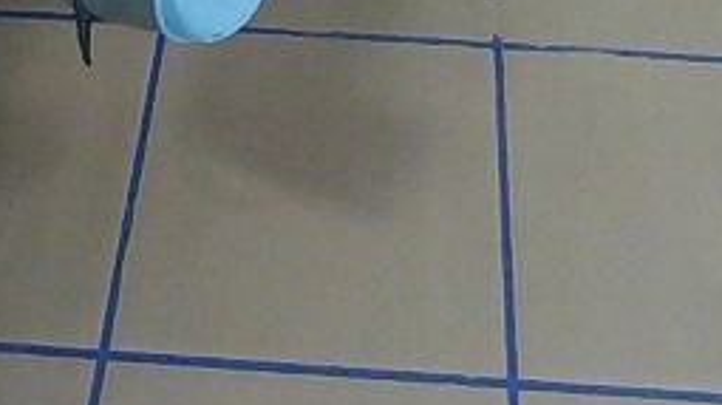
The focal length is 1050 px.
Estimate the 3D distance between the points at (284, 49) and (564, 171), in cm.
34.8
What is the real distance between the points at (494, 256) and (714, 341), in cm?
22.7
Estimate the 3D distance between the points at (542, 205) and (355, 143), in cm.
21.1
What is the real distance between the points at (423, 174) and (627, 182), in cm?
22.0
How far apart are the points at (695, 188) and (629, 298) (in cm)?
15.7
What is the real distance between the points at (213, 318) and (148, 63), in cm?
32.4
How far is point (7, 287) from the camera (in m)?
1.060
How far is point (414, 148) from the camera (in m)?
1.154
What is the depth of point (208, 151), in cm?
115.2
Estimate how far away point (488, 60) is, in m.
1.222
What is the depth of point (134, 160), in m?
1.148
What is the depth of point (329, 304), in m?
1.051
